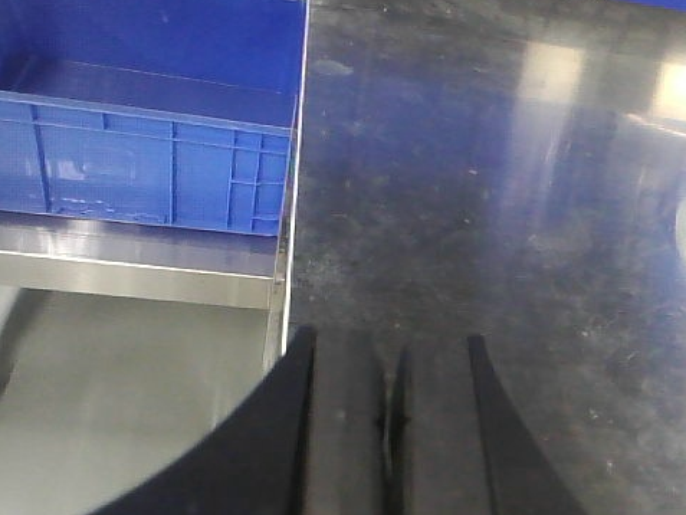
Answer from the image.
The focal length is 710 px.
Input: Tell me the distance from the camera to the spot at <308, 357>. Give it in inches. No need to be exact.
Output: 4
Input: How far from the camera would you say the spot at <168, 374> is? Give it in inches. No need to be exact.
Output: 49
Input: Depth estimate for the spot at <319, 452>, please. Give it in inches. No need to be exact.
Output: 4
